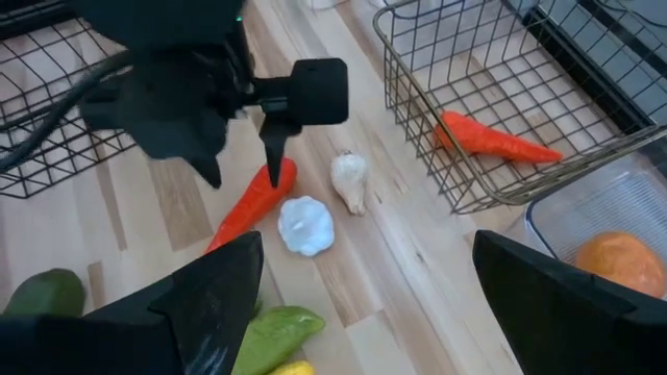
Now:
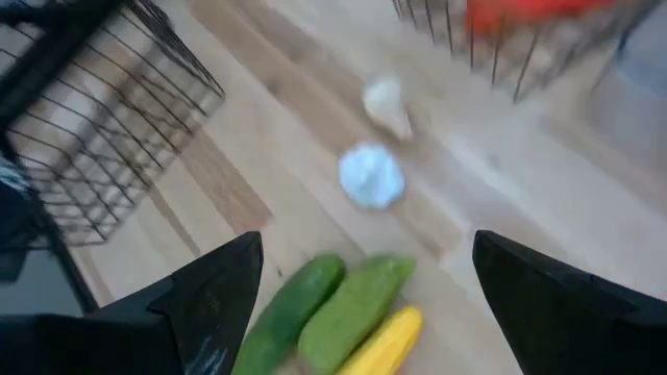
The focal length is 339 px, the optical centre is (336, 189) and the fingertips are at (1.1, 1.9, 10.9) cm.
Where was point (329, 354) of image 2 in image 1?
out of view
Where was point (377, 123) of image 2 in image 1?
[336, 186]
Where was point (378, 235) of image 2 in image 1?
[298, 282]
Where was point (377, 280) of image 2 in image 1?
[286, 328]
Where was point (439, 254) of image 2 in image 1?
[348, 320]
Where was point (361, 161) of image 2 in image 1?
[300, 208]
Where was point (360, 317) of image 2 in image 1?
[259, 358]
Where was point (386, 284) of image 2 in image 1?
[293, 334]
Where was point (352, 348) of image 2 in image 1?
out of view
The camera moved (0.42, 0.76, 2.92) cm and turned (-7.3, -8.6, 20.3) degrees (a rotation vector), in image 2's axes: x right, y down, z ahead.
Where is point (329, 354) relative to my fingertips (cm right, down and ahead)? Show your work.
In image 1: out of view, so can't triangulate
Depth by eye ≈ 27.8 cm
Right of the camera = (x - centre x) * depth / focal length = (329 - 336) * 27.8 / 339 = -0.6 cm
Down from the camera = (y - centre y) * depth / focal length = (354 - 189) * 27.8 / 339 = 13.5 cm
From the fingertips = (right, down, depth) - fingertips = (-0.6, 13.5, 27.8) - (1.1, 1.9, 10.9) = (-1.7, 11.6, 16.9) cm
Between the fingers? no
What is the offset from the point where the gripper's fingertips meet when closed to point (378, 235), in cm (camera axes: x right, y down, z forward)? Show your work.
In image 1: (298, 282)
Lens distortion: small
Without the rotation = (298, 282) rotated by (7.3, 8.6, -20.3) degrees = (375, 236)
Disparity in x = 375 - 378 = -3 px, too small to triangulate
Depth by eye ≈ 32.5 cm
Right of the camera = (x - centre x) * depth / focal length = (378 - 336) * 32.5 / 339 = 4.0 cm
Down from the camera = (y - centre y) * depth / focal length = (235 - 189) * 32.5 / 339 = 4.4 cm
From the fingertips = (right, down, depth) - fingertips = (4.0, 4.4, 32.5) - (1.1, 1.9, 10.9) = (2.9, 2.5, 21.6) cm
Between the fingers? no
